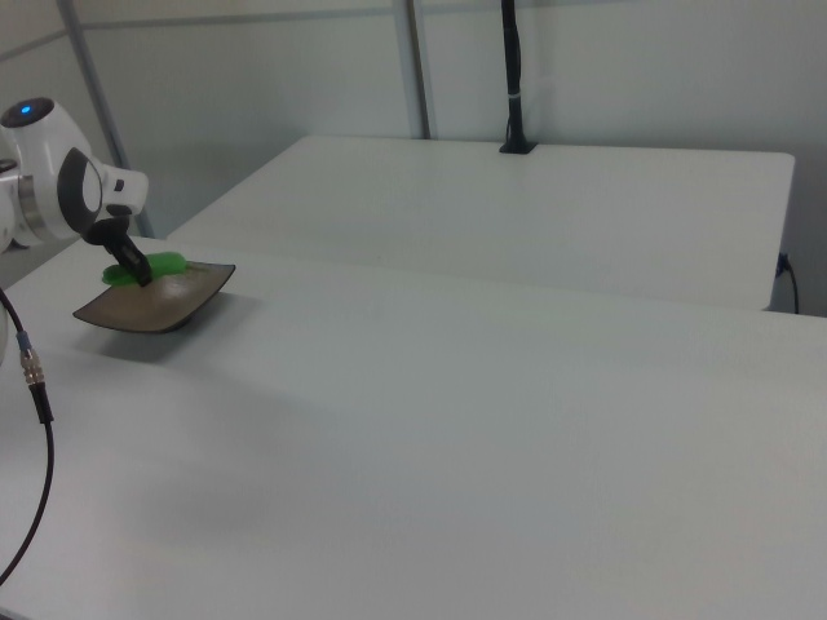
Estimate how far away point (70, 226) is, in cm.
98.2
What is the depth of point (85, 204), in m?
0.987
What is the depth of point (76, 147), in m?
1.022
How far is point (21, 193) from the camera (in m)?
0.961
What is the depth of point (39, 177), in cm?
96.5
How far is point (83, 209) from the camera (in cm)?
98.6
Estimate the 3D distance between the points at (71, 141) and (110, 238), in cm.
18.2
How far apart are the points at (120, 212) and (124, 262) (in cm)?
13.4
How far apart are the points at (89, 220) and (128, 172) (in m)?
0.146
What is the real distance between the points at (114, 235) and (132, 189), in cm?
9.0
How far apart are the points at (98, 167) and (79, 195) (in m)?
0.123
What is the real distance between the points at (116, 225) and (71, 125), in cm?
17.6
